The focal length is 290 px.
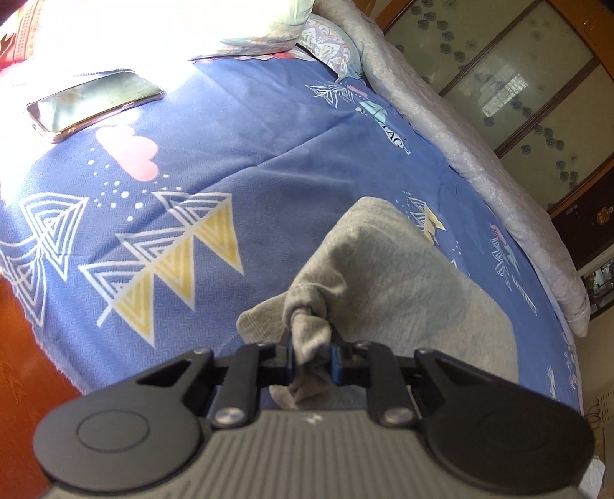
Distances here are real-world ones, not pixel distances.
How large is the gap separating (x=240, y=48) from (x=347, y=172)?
0.31 metres

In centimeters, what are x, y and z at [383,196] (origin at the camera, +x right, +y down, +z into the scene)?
(10.0, -9.8, 39.6)

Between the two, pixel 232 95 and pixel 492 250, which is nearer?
pixel 232 95

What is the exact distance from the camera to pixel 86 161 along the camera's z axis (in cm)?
16.5

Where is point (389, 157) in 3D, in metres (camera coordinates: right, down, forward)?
(0.145, -0.206, 0.508)

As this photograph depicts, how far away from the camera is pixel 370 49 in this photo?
0.74 m

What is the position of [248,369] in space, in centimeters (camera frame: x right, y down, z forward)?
(-2.0, 3.2, 8.2)

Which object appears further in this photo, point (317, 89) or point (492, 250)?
point (492, 250)

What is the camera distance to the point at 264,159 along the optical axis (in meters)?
0.29

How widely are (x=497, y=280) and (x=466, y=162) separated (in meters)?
0.46

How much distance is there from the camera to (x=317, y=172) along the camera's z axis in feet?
1.10

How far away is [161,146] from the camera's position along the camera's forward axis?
21.8cm

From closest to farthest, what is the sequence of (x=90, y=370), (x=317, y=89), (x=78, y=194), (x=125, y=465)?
(x=125, y=465) → (x=90, y=370) → (x=78, y=194) → (x=317, y=89)

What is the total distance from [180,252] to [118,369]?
3.47 inches

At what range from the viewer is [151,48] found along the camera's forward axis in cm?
25.6

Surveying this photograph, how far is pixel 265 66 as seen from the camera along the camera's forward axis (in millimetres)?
452

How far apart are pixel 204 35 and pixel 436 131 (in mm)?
731

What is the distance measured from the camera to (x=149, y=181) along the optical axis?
0.19 meters

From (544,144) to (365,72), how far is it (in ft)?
5.72

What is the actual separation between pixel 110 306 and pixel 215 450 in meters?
0.14

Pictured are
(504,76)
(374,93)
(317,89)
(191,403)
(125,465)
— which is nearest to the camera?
(125,465)

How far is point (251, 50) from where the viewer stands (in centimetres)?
42.2

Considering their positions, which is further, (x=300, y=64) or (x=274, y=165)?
(x=300, y=64)
